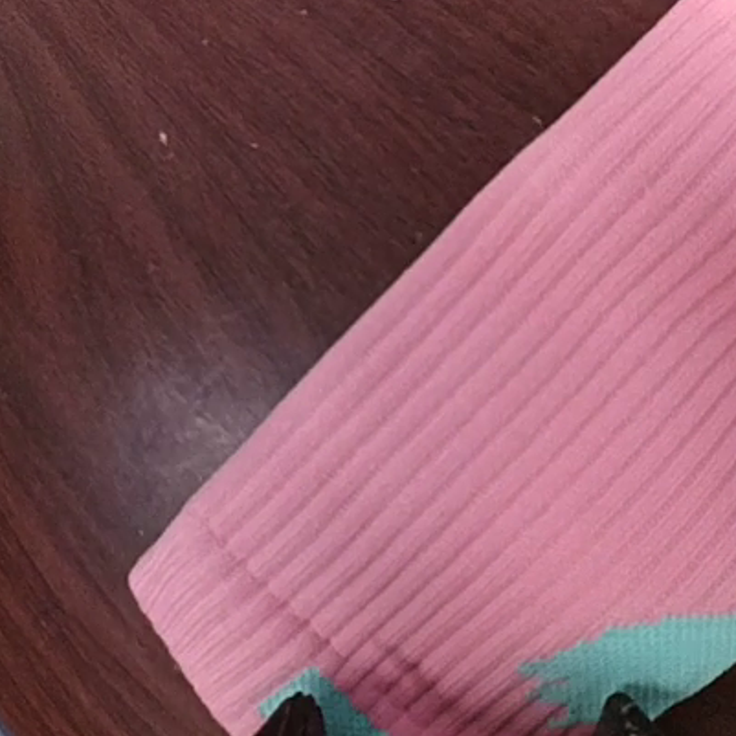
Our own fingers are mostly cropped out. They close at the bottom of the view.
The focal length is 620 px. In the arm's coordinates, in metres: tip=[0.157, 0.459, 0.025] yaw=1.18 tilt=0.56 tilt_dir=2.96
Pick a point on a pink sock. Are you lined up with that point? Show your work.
Pink sock: pixel (621, 419)
Going straight down, the gripper lands at: (460, 716)
Gap right in the picture ≈ 0.028 m
Gap up in the picture ≈ 0.050 m
Picture right, in the arm's axes = (cos(yaw), sin(yaw)) = (cos(1.18), sin(1.18)) = (0.381, 0.925)
Picture up, in the arm's axes = (-sin(yaw), cos(yaw)) = (-0.925, 0.381)
Move = gap right × picture right + gap up × picture up = 0.028 × (0.381, 0.925) + 0.050 × (-0.925, 0.381) = (-0.036, 0.045) m
New position = tip + move = (0.157, 0.459) + (-0.036, 0.045) = (0.121, 0.504) m
Length of the move = √((-0.036)² + 0.045²) = 0.058 m
Lined up (within 0.02 m)? 0.058 ≥ 0.02, so no
